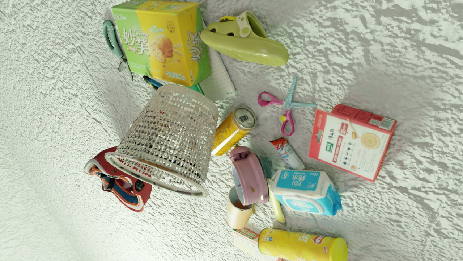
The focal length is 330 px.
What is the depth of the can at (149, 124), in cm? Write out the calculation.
Edges: (128, 130), (169, 130)
Real size across the view ≈ 11.4 cm
Apparent size = 169 − 128 = 41 px
Distance = focal length × real size / apparent size = 330 × 11.4 / 41 = 91.8 cm
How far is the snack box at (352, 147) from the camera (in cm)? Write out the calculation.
Edges: (313, 124), (387, 150)
Real size across the view ≈ 14.1 cm
Apparent size = √((387 − 313)² + (150 − 124)²) = 78 px
Distance = focal length × real size / apparent size = 330 × 14.1 / 78 = 59.7 cm
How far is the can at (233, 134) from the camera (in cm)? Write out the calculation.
Edges: (252, 111), (211, 153)
Real size across the view ≈ 13.4 cm
Apparent size = √((252 − 211)² + (153 − 111)²) = 59 px
Distance = focal length × real size / apparent size = 330 × 13.4 / 59 = 74.9 cm
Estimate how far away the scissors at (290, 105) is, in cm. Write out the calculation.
Edges: (260, 92), (293, 133)
Real size across the view ≈ 10.3 cm
Apparent size = √((293 − 260)² + (133 − 92)²) = 53 px
Distance = focal length × real size / apparent size = 330 × 10.3 / 53 = 64.1 cm
